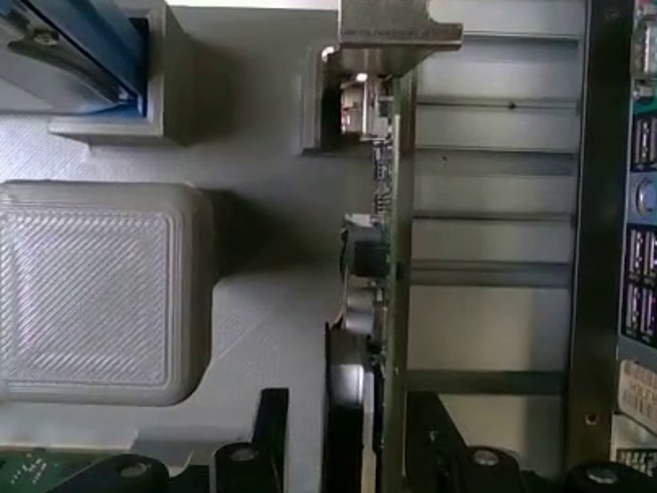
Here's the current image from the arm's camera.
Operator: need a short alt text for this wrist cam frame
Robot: Wrist view of a circuit board beside a row of metal slots
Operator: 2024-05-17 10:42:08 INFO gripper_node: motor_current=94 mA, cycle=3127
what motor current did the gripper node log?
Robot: The gripper node logged a motor current of 94 mA.
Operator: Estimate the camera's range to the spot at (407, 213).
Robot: about 6.0 in
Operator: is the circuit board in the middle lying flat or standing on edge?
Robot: It's standing on edge.
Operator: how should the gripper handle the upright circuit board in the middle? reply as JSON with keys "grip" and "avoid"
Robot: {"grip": "hold it by the board edges or the metal bracket, with light force", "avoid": "squeezing the fan or the small components on its face"}
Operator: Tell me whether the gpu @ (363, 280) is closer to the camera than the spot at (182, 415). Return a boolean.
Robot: true
